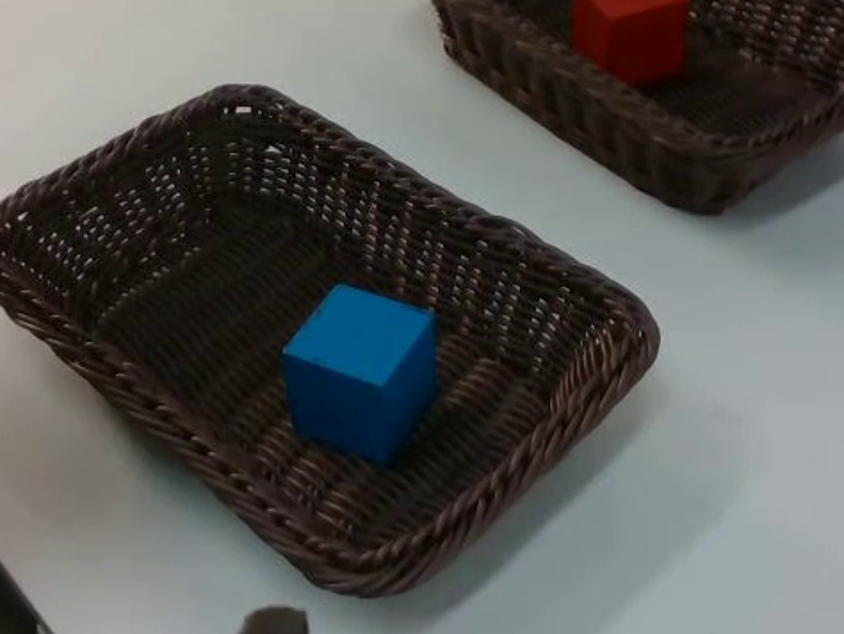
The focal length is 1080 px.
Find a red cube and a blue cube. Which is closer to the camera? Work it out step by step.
Red cube: at (629, 20), depth ≈ 61.2 cm
Blue cube: at (358, 371), depth ≈ 44.3 cm
Depths: 44.3 < 61.2
Closer: blue cube
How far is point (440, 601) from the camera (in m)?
0.441
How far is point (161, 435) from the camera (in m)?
0.433
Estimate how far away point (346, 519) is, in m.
0.457
